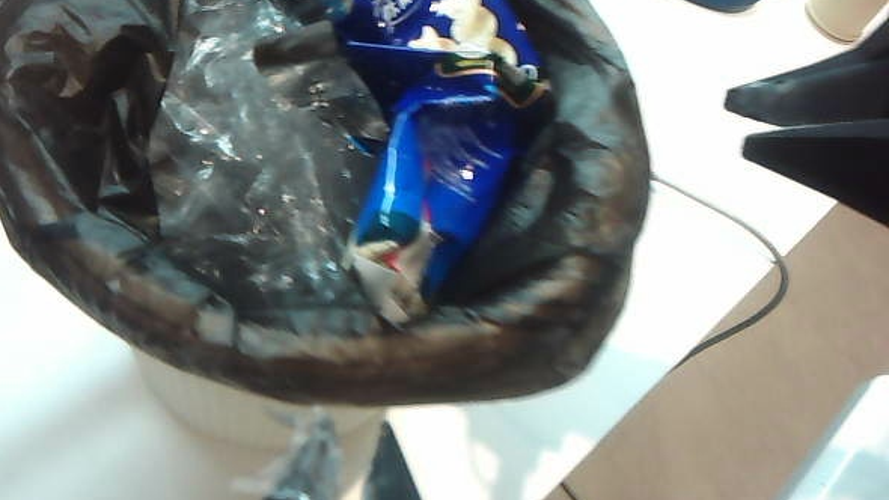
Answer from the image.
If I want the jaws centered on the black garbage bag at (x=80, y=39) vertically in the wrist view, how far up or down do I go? Up: 0.7 centimeters
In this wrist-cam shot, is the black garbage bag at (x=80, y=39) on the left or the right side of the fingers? Left
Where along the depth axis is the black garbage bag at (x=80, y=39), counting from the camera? About 22.9 centimeters
